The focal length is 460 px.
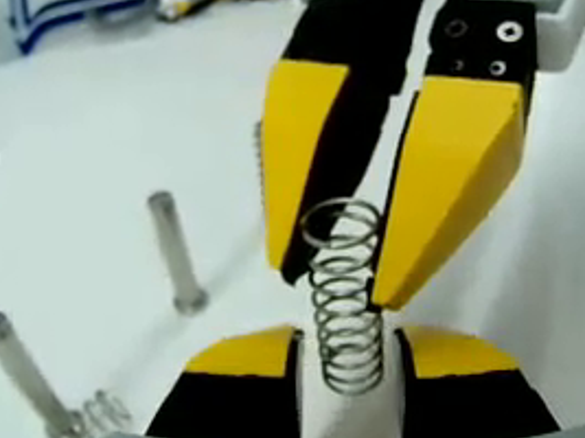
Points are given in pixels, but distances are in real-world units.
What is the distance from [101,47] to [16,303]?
81.4cm

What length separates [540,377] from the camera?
0.506 ft

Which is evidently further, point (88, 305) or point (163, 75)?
point (163, 75)

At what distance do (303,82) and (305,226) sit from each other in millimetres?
32

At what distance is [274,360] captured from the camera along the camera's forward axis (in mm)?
99

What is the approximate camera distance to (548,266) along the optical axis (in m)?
0.205

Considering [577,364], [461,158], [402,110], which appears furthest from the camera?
[402,110]

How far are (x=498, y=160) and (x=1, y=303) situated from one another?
0.248 m

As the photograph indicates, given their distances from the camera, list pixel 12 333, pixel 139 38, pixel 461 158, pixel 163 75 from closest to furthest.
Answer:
1. pixel 461 158
2. pixel 12 333
3. pixel 163 75
4. pixel 139 38

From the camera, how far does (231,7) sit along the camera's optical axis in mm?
1204

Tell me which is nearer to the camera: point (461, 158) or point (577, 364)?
point (461, 158)

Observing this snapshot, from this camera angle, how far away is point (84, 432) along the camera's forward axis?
0.153 m

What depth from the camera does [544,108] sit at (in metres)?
0.376

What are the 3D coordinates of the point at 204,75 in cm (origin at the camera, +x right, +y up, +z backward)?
(-11.7, 18.3, -58.0)

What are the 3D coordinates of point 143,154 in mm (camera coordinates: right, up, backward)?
(-125, 50, -374)

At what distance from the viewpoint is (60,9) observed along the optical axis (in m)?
1.958

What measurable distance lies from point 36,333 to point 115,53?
2.384 ft

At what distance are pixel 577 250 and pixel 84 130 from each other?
0.437 metres

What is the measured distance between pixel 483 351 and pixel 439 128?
0.050 metres

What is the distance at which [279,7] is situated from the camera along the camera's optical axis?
1125 mm

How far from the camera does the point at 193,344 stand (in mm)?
195

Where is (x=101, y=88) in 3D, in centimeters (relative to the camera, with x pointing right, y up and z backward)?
(-26.3, 16.4, -57.8)

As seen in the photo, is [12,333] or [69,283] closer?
[12,333]
